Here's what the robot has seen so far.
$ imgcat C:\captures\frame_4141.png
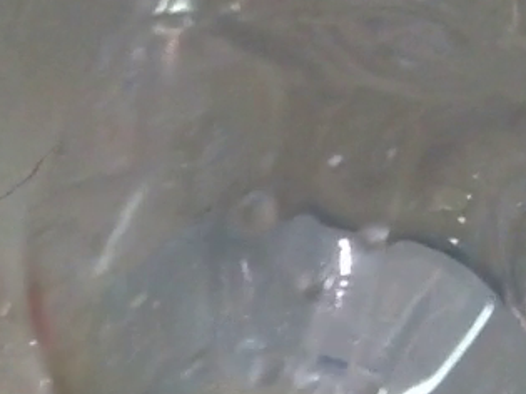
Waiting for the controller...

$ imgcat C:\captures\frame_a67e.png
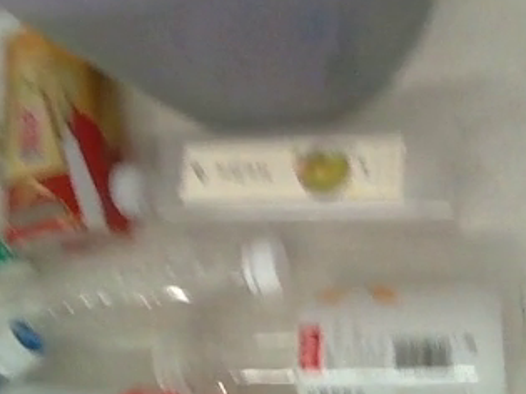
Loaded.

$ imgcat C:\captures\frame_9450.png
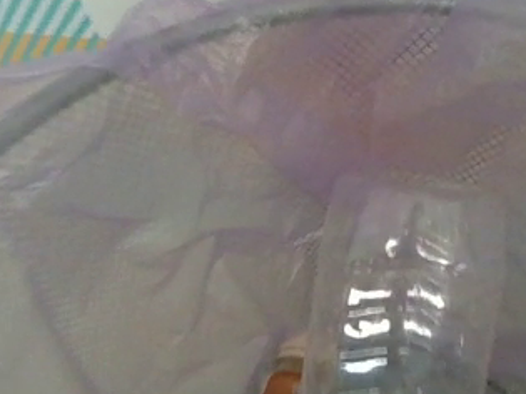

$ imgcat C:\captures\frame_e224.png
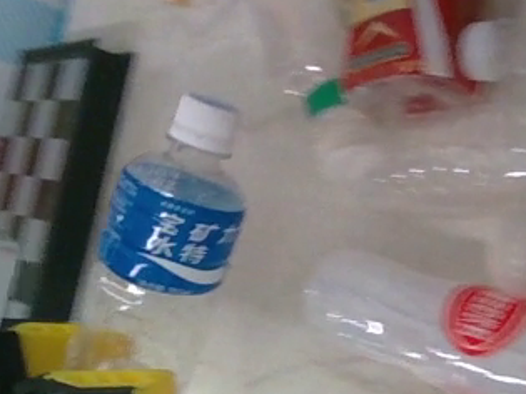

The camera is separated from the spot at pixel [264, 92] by 19.6 in.
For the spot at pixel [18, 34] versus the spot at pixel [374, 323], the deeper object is the spot at pixel [18, 34].
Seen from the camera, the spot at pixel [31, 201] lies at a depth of 25.8 in.
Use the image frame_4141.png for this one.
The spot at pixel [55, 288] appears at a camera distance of 5.5 in.
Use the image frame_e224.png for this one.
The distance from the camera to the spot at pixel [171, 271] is 12.1 in.
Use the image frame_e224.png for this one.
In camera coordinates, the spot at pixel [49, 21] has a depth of 32.8 in.
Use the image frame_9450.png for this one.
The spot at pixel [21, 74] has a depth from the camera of 7.3 in.
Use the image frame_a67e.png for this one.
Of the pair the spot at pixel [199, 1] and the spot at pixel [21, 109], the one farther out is the spot at pixel [21, 109].
